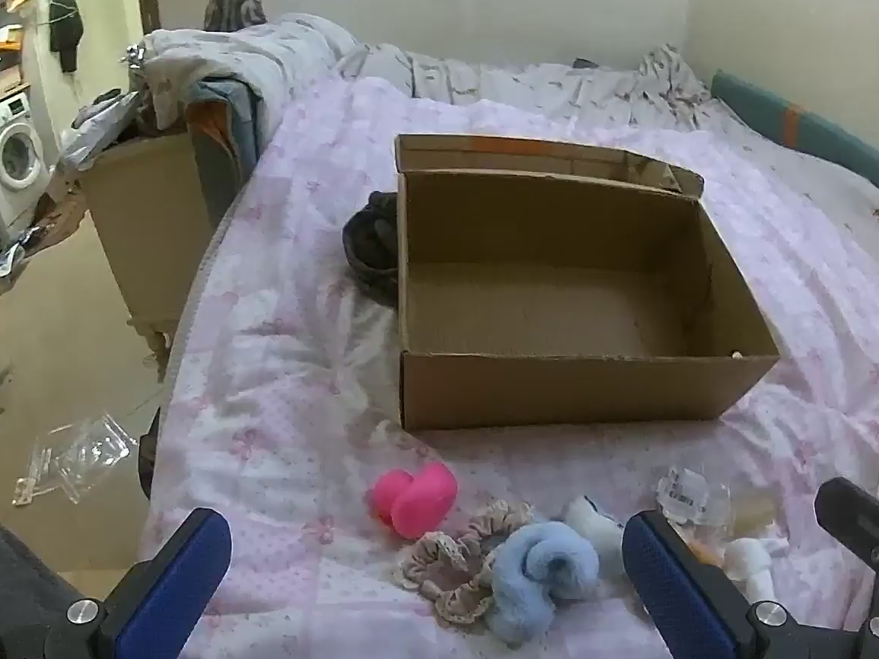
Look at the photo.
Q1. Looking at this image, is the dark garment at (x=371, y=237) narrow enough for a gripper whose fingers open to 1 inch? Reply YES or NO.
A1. NO

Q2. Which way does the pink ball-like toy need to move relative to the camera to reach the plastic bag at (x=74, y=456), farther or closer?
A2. farther

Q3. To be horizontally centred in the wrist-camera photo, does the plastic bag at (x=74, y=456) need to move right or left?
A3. right

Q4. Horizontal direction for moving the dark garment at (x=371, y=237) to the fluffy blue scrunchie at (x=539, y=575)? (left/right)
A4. right

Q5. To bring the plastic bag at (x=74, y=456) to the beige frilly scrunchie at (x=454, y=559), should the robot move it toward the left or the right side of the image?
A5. right

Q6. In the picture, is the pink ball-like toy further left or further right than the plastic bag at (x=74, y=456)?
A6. right

